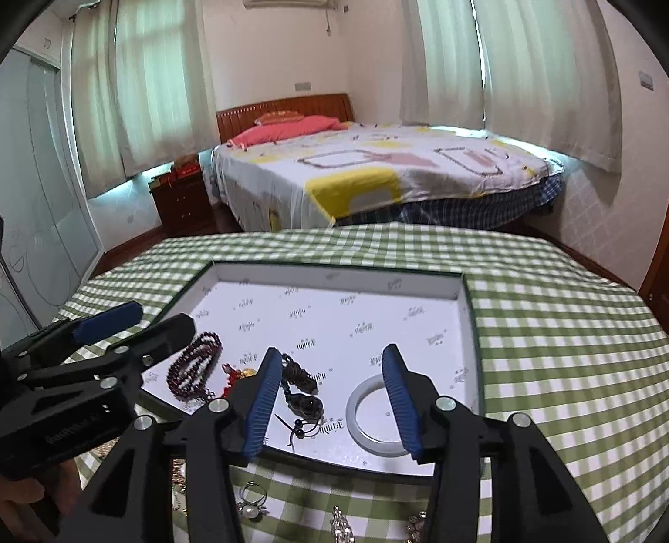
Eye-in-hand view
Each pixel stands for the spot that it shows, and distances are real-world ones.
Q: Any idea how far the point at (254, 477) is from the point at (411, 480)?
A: Roughly 112 mm
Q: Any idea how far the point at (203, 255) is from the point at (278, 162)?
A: Roughly 444 mm
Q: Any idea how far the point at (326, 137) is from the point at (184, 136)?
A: Roughly 1359 mm
